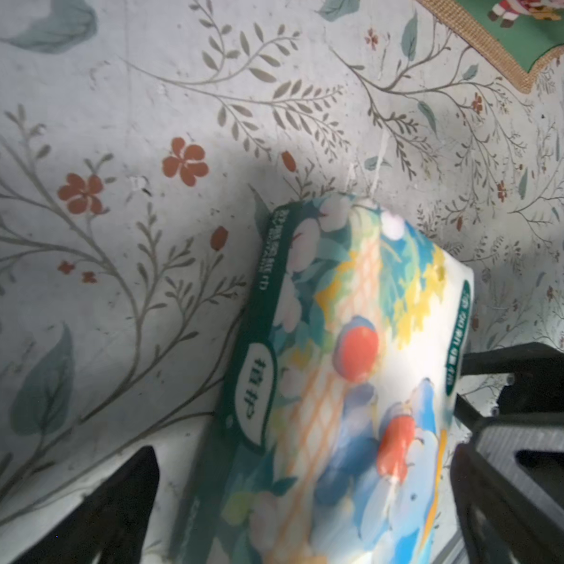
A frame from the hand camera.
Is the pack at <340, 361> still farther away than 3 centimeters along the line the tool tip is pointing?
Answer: no
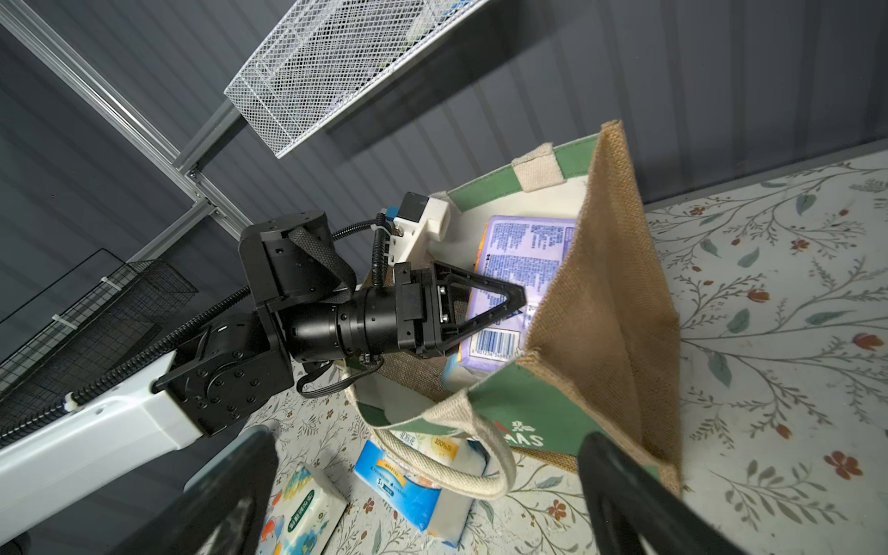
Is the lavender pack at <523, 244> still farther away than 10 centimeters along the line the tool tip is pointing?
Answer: yes
